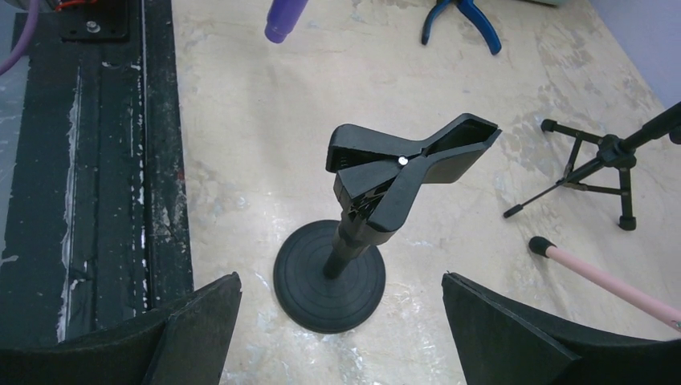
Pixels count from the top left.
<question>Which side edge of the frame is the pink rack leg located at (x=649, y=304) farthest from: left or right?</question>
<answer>left</answer>
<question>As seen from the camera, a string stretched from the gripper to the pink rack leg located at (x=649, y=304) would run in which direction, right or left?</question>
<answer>right</answer>
